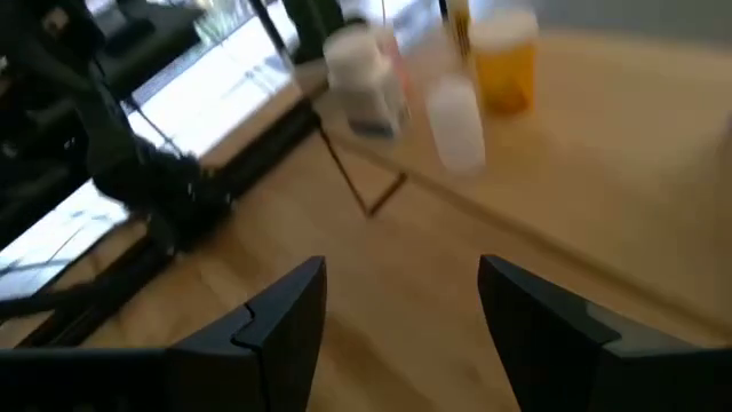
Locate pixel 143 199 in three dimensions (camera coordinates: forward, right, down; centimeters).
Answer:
(48.9, -30.4, -0.9)

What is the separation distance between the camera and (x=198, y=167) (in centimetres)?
61.3

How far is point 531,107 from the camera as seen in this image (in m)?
0.289

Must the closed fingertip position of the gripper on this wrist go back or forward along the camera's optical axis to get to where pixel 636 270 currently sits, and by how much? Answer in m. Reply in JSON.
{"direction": "forward", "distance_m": 0.084}

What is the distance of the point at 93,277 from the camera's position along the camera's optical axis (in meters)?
0.585

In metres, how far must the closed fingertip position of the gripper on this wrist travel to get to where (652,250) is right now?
0.165

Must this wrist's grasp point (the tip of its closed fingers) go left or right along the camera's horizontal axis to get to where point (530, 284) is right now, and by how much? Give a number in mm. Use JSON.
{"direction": "right", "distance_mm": 25}

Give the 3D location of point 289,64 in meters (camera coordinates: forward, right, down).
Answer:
(0.501, -0.111, -0.193)

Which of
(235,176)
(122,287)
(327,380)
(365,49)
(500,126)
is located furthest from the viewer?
(235,176)

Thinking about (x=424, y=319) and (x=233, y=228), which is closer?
(x=424, y=319)

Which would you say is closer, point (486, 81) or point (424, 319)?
point (486, 81)

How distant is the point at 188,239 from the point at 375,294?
31.9cm

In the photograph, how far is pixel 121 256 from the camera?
1.918 ft

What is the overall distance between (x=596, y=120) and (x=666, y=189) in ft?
0.237

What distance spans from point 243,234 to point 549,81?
16.94 inches

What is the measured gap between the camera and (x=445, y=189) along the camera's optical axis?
0.887 feet

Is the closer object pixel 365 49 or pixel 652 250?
pixel 652 250

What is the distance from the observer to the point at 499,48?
0.243m

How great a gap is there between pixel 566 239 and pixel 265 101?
66.1cm

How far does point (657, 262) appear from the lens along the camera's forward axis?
192 millimetres

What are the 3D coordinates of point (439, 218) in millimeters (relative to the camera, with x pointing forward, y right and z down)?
(440, 80, 13)

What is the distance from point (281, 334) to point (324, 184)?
0.481m

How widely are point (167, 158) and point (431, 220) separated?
39.1 centimetres

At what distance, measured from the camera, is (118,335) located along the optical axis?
1.618 feet

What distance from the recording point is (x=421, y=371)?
0.343 m

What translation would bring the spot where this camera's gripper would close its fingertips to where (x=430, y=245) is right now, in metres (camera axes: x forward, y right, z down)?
(0.312, 0.056, 0.026)

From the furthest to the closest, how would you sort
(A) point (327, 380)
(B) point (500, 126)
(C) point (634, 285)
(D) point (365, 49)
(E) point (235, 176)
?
(E) point (235, 176) > (A) point (327, 380) > (B) point (500, 126) > (D) point (365, 49) > (C) point (634, 285)
